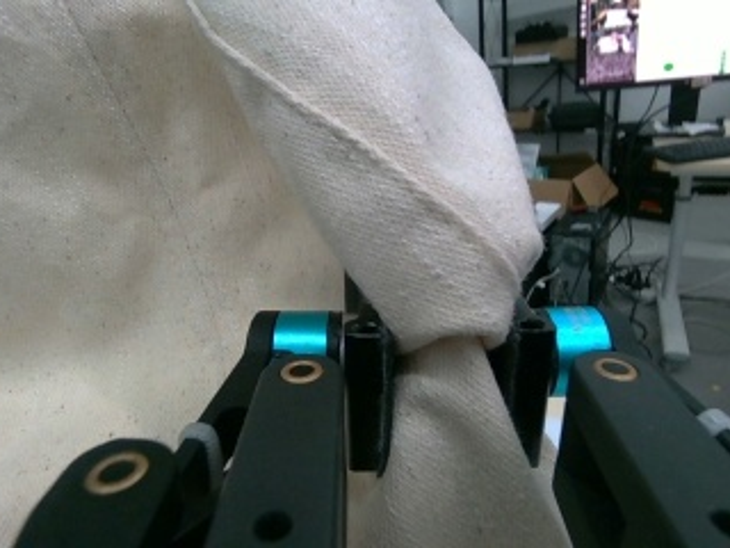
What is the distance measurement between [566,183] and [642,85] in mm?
996

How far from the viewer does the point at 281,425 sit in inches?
2.44

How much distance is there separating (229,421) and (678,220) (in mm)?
1906

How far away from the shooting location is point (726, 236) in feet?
5.326

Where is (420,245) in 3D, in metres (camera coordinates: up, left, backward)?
(0.005, -0.009, -0.082)

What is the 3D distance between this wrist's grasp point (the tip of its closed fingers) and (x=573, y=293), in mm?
1769

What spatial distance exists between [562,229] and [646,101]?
161.6cm

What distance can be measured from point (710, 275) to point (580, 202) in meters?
0.687

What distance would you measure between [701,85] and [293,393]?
5.831 ft

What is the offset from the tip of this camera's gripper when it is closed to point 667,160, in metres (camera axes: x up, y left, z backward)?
(0.291, -0.749, -1.111)

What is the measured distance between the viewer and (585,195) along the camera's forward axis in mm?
2485

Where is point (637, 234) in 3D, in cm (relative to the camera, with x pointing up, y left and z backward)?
(21.0, -143.0, -255.8)

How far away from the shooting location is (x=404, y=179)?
0.081 m

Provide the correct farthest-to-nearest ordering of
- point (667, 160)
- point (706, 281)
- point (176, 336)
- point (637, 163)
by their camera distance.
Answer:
point (637, 163), point (706, 281), point (667, 160), point (176, 336)

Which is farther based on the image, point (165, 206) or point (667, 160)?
point (667, 160)

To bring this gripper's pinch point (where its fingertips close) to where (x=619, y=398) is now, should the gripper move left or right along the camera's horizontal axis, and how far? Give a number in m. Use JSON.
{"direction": "right", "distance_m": 0.023}

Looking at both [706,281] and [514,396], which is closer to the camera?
[514,396]

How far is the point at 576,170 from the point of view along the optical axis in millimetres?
2760

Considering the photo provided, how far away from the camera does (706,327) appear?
5.627 feet

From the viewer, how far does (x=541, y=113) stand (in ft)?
10.130

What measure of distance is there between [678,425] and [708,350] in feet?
6.209

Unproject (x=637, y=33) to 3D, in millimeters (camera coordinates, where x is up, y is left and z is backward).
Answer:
(719, -813, -1448)

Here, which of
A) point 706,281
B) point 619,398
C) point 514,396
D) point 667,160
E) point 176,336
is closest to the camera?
point 619,398

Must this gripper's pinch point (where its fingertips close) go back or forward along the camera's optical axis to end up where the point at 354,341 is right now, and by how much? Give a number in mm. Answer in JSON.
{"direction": "back", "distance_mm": 29}

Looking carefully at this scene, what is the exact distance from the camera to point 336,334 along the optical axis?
0.284 feet

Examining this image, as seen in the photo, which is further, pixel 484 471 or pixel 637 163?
pixel 637 163

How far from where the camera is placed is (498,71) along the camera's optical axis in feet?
10.755
